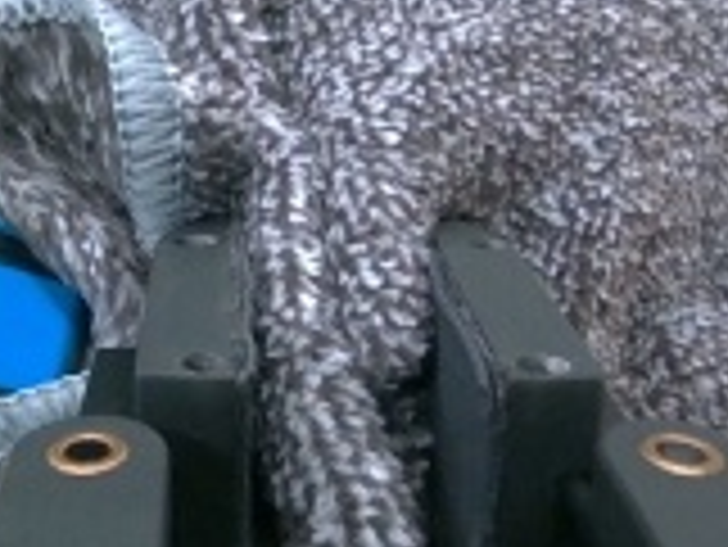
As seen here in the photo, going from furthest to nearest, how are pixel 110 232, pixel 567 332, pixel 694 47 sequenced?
pixel 694 47 → pixel 110 232 → pixel 567 332

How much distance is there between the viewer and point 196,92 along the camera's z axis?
94mm

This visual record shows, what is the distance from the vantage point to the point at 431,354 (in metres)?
0.089

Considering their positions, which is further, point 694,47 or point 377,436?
point 694,47

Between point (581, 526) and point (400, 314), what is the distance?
0.082ft

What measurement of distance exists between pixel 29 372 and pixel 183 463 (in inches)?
3.02

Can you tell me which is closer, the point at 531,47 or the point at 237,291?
the point at 237,291

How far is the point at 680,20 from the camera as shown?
0.396 feet

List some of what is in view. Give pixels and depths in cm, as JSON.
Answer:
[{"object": "cloth", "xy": [513, 106], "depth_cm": 10.7}]

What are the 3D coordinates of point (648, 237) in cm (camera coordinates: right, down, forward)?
(3.1, -0.4, 11.2)

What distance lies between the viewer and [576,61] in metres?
0.113

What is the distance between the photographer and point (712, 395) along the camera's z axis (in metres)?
0.107

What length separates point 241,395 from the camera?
0.233ft

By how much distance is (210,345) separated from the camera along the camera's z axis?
0.073 metres

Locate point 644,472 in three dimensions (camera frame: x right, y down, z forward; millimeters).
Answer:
(19, 14, 71)

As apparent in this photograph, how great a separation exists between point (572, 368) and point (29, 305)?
9.0cm

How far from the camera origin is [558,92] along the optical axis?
0.111m
